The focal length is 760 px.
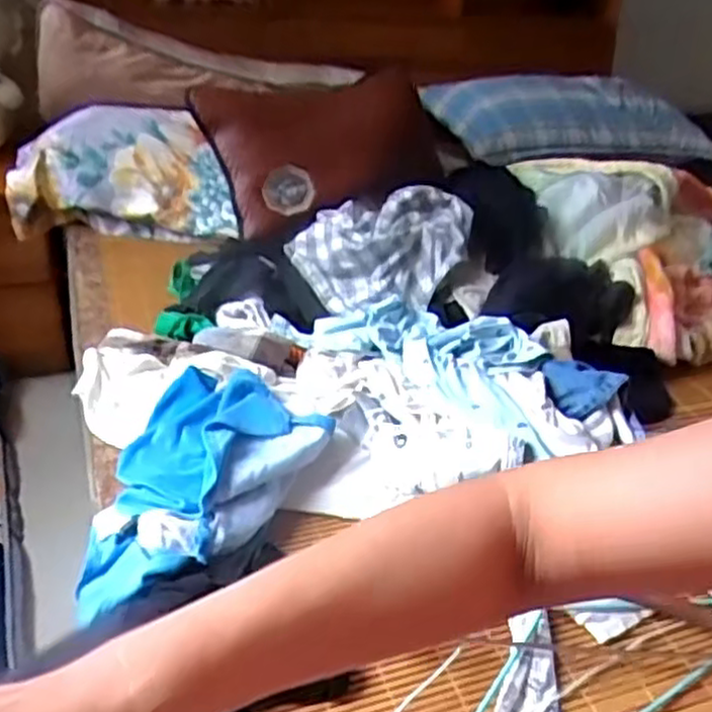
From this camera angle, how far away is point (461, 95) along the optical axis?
5.711 ft

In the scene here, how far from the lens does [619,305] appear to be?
1089 millimetres

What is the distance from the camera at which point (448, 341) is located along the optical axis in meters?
0.907

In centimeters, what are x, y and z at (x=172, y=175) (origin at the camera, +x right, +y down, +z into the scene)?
(-30.7, -30.2, 127.5)

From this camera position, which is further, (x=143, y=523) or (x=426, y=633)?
(x=143, y=523)

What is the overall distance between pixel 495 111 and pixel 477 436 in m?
1.121

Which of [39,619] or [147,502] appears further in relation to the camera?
[39,619]

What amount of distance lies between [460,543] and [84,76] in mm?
1267

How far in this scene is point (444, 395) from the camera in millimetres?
870

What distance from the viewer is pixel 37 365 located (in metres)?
1.747

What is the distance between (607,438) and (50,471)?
1.084 meters

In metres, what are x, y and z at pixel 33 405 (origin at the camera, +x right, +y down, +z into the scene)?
(-0.673, 0.102, 1.590)

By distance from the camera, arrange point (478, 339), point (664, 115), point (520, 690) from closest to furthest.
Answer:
point (520, 690)
point (478, 339)
point (664, 115)

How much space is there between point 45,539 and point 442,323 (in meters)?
0.827

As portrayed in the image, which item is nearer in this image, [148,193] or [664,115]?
[148,193]

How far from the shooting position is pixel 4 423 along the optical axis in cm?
153.2

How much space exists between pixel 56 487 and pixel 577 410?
1.023 m

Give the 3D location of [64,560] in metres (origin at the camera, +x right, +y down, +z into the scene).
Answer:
(-0.499, 0.350, 1.301)

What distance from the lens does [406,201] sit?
3.548ft

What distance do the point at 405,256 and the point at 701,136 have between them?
1.416 metres

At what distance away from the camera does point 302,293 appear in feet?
3.582

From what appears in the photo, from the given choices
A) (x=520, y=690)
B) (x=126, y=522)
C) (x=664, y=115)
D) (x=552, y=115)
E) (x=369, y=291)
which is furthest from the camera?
(x=664, y=115)

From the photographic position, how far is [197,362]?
924 mm
